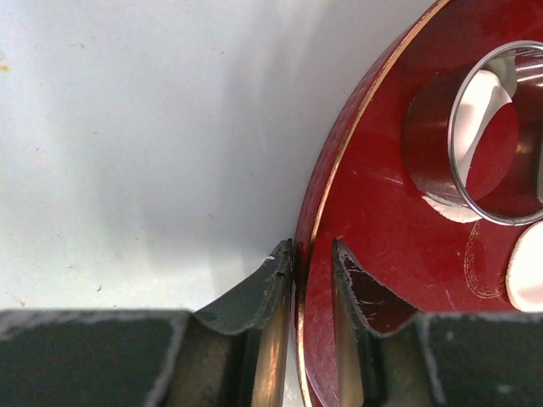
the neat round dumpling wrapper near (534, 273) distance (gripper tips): 16.9 centimeters
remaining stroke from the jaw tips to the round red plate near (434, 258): 2.2 centimeters
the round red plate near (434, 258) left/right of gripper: Right
